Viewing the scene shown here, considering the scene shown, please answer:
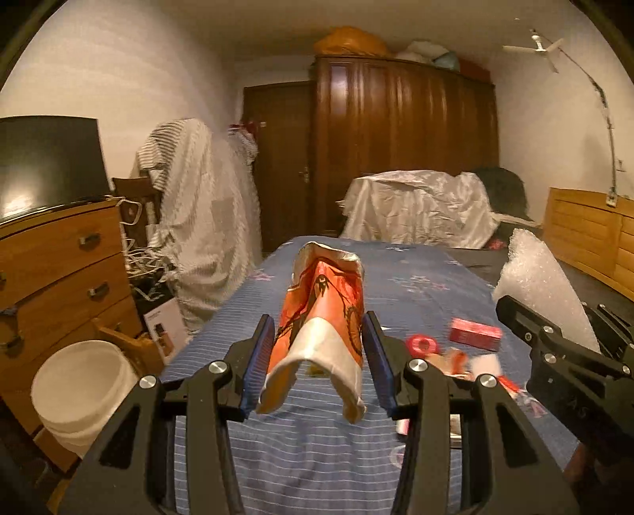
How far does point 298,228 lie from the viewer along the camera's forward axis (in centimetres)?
263.0

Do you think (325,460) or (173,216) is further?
(173,216)

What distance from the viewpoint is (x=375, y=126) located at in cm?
187.0

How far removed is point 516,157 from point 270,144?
8.294ft

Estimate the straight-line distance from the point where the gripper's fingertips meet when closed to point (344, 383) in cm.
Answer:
5.2

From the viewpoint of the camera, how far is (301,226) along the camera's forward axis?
2.624m

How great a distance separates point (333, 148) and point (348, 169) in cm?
23.2

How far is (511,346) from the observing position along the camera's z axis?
0.405 meters

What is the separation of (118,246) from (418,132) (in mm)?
2300

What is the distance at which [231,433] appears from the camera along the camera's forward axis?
0.746 ft

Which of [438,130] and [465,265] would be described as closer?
[465,265]

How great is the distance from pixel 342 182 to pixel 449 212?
94.2cm

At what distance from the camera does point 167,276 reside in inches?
36.65

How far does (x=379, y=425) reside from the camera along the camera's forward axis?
259 mm

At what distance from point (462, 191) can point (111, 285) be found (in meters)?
2.156

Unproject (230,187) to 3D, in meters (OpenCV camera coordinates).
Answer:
(-0.640, -0.543, 1.616)

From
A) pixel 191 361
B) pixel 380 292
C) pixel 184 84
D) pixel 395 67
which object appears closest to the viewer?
pixel 191 361

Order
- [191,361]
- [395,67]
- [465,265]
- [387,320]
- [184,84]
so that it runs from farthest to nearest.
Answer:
[395,67], [184,84], [465,265], [387,320], [191,361]

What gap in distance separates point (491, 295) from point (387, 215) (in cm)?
99.8

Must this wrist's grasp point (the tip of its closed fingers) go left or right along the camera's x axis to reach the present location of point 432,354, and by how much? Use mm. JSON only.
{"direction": "right", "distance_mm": 185}

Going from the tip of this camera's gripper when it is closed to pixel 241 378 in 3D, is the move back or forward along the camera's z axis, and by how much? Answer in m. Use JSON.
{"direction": "back", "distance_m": 0.059}

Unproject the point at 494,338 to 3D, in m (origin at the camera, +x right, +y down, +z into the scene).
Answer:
(0.370, 0.159, 0.399)

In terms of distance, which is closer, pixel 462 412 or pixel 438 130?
pixel 462 412

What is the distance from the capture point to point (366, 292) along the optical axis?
2.298ft

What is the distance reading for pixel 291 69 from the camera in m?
2.100

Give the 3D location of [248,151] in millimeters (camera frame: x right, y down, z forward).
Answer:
(-712, -1112, 2180)

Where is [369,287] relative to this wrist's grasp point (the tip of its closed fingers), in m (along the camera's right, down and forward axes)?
(0.151, 0.041, 0.598)
